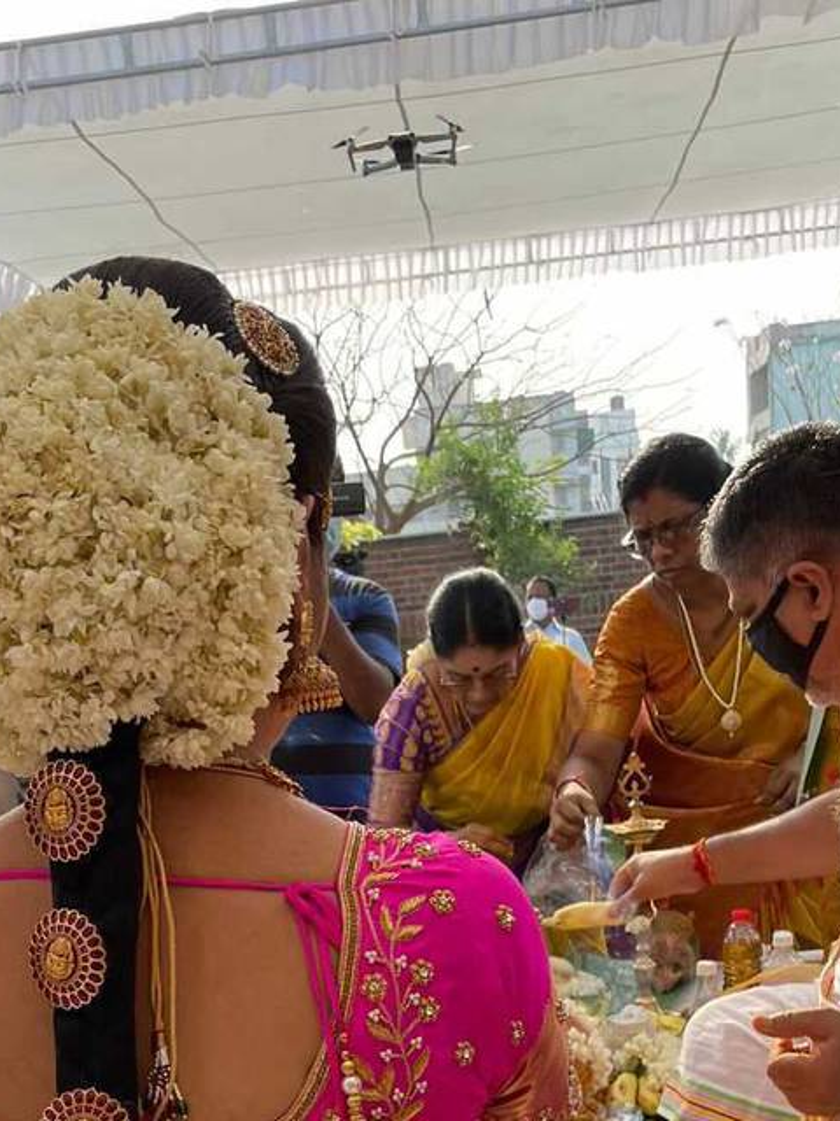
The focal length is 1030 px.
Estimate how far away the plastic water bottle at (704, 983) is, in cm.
211.1
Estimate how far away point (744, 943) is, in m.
2.178
